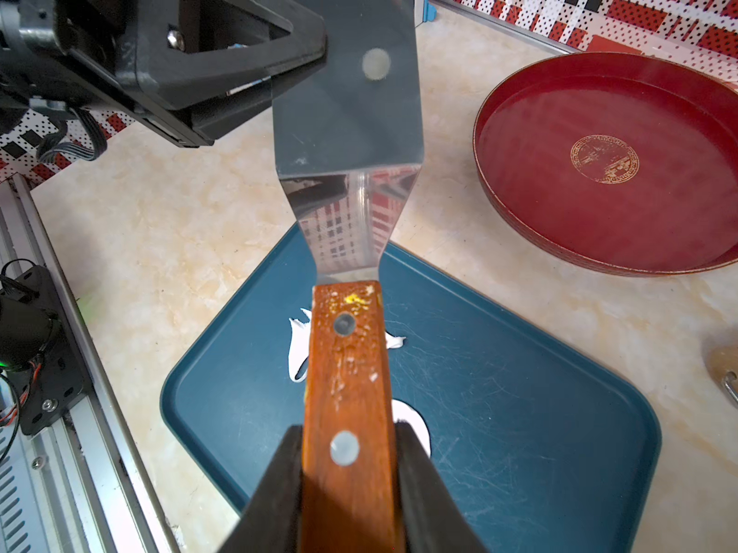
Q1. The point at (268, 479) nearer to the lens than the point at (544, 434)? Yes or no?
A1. yes

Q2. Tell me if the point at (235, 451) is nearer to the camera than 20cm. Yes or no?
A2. no

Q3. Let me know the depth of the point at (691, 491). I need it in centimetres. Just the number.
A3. 26.0

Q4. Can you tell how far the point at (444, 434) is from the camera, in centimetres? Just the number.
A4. 27.6

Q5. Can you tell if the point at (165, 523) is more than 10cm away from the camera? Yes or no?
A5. yes

